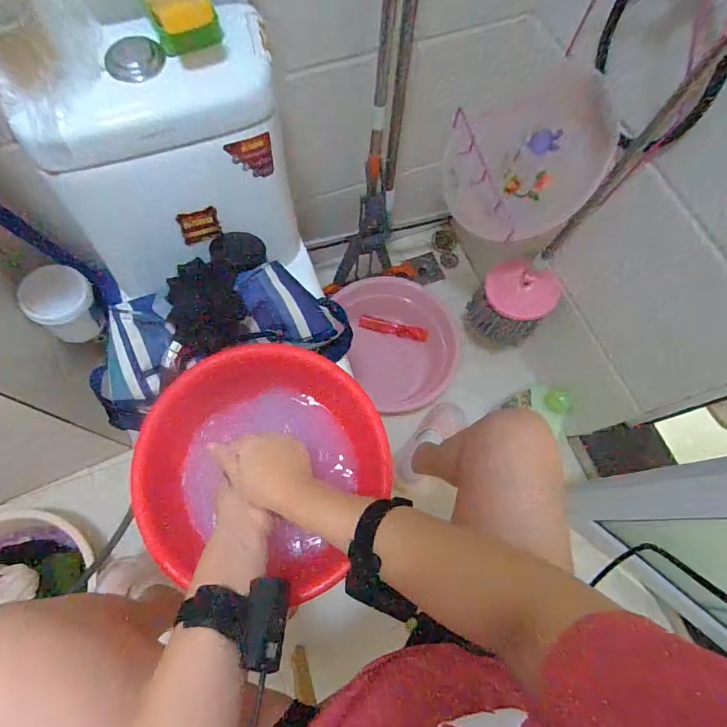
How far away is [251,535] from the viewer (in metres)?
0.414

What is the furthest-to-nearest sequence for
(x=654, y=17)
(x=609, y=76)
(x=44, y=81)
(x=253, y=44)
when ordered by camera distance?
(x=609, y=76) > (x=654, y=17) > (x=253, y=44) > (x=44, y=81)

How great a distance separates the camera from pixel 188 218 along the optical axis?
0.619 metres

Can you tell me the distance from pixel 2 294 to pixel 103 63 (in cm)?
42.9

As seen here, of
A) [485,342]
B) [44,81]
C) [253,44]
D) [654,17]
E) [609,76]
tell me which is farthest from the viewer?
[485,342]

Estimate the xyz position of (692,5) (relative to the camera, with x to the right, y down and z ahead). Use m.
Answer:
(0.443, -0.482, 0.648)

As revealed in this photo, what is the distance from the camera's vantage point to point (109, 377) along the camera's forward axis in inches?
22.79

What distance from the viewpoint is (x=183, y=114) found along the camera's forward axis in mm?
509

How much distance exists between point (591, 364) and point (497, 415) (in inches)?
15.70

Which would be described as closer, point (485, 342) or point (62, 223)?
point (62, 223)

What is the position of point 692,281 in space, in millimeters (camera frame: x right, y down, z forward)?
(544, -131, 759)

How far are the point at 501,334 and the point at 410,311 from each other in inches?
9.35

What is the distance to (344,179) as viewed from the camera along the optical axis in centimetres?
91.4

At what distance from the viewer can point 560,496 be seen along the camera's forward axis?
0.572 meters

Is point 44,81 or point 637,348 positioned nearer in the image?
point 44,81

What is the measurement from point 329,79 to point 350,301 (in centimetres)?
51.7

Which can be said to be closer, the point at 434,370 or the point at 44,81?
the point at 44,81

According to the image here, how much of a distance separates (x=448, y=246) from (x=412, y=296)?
302mm

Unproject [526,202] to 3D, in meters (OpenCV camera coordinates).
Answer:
(0.331, -0.328, 0.923)

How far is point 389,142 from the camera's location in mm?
864

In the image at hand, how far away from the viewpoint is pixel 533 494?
591 millimetres

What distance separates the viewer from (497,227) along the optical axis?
97.9 cm

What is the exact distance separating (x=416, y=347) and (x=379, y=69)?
2.063ft
